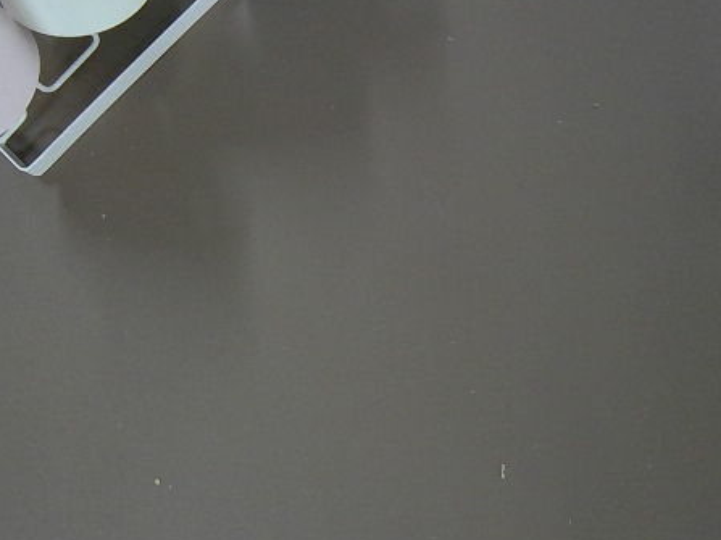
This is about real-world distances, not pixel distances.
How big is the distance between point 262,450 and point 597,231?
218 millimetres

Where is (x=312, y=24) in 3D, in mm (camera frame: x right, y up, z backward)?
(-28, 143, -437)

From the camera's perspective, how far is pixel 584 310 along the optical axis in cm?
40.2

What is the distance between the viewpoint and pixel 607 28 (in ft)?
1.372

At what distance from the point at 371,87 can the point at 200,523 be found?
259mm

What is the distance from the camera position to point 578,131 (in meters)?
0.413

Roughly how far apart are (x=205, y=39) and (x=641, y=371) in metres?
0.310

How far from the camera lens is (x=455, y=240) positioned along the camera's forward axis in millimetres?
413

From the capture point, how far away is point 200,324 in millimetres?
423

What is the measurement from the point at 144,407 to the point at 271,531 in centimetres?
9.8

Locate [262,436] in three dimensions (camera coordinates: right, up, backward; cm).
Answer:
(-5.3, -9.0, -41.2)

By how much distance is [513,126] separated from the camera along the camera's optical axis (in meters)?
0.417

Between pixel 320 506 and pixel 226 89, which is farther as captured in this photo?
pixel 226 89

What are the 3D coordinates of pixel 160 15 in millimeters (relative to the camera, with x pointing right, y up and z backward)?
(-118, 150, -445)

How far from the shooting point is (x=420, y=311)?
16.18 inches

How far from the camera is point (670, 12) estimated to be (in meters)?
0.415

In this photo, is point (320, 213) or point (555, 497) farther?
point (320, 213)

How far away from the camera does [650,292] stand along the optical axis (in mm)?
399

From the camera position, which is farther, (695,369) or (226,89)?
(226,89)

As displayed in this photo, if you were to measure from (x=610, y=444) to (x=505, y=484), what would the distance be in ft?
0.194

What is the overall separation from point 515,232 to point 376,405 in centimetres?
12.1
